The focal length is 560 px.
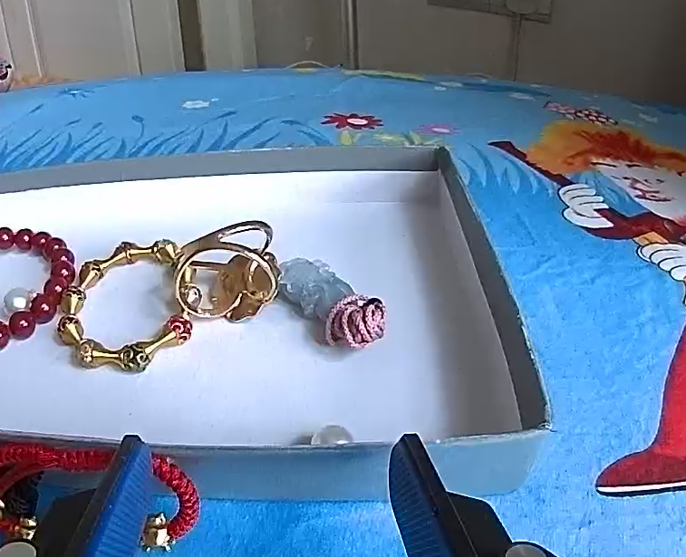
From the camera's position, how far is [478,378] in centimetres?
18.8

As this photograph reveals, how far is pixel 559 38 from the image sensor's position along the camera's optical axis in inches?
27.41

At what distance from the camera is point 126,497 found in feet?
0.296

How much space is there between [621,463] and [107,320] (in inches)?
7.94

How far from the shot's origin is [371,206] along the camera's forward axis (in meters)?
0.279

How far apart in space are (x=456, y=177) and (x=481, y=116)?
180 mm

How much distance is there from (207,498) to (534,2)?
2.476 ft

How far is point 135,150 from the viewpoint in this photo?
1.160 ft

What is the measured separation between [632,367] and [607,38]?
0.655 m

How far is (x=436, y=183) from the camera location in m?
0.275

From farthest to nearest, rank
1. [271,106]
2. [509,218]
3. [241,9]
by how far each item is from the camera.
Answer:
[241,9]
[271,106]
[509,218]

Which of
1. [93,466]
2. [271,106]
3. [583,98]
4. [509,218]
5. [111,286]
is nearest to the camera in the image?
[93,466]

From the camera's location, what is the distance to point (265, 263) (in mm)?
212

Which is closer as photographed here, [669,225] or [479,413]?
[479,413]

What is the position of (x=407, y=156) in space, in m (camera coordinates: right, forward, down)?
(0.033, 0.272, -0.060)

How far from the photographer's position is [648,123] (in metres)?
0.426

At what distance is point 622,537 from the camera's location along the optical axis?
0.142 m

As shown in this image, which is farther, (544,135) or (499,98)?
(499,98)

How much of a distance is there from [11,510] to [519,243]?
0.791ft

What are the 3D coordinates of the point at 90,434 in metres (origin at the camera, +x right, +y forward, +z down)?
(-0.084, 0.168, 0.052)

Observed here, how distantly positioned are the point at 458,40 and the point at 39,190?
2.125ft

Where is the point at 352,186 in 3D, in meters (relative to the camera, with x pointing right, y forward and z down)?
(0.005, 0.278, -0.046)

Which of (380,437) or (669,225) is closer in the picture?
(380,437)
